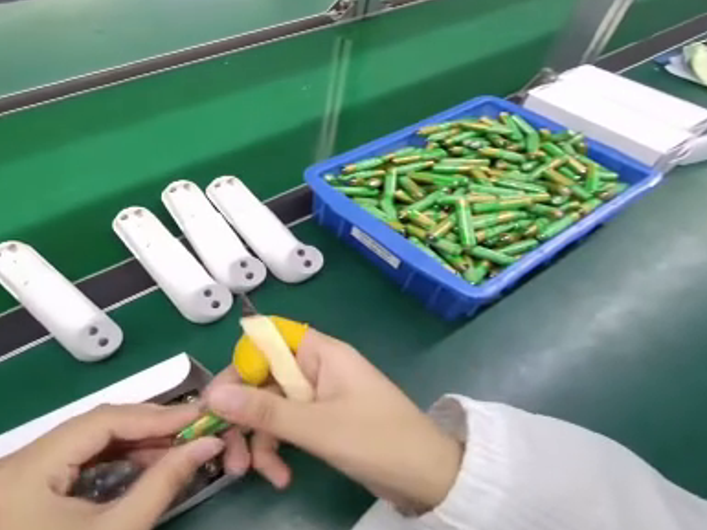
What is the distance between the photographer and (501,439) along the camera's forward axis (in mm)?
306

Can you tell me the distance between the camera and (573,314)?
496 millimetres

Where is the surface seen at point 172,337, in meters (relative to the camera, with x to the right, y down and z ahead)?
(-0.134, 0.069, 0.447)

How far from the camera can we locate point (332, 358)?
302 mm

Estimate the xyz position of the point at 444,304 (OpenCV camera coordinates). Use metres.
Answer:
(0.063, 0.033, 0.456)

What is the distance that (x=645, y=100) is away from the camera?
1.791ft

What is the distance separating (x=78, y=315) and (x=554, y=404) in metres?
0.316

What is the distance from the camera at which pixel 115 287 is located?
0.445 metres

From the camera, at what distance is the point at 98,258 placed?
17.71 inches

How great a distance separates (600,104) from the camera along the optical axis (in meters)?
0.538

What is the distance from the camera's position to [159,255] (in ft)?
1.465

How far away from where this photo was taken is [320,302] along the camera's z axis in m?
0.463

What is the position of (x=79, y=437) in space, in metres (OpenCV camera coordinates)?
(-0.108, 0.087, 0.247)
